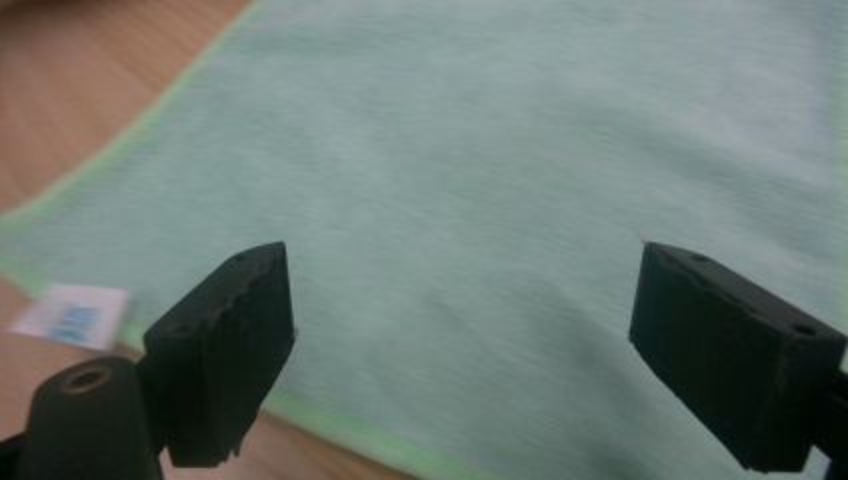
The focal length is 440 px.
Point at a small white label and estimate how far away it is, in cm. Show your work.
Position in the image: (71, 313)
Opposite edges: (64, 341), (77, 284)
Apparent span = sqrt((77 - 64)^2 + (341 - 284)^2) = 58 px
True span: about 2.0 cm
Depth = focal length * true span / apparent span = 440 * 2.0 / 58 = 15.2 cm
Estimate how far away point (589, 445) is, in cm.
11.3
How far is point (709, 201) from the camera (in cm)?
14.0
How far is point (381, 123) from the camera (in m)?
0.171
